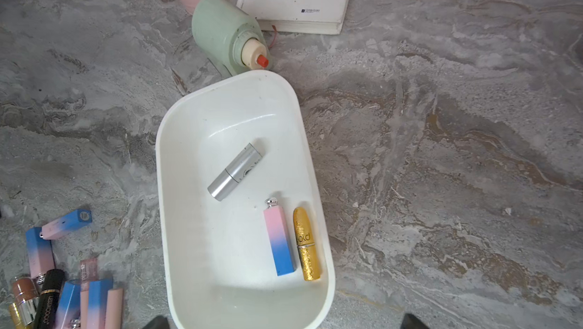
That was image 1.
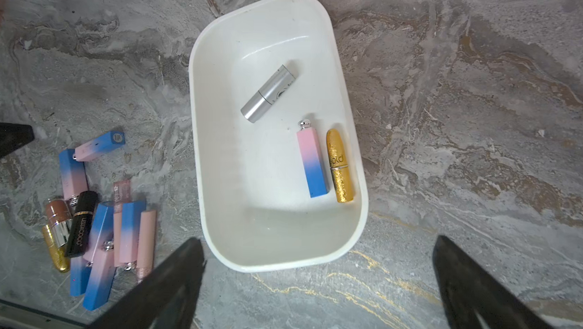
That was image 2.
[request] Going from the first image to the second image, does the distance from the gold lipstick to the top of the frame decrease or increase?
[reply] decrease
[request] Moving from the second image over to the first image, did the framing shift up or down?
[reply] up
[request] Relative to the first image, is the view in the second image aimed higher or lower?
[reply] lower
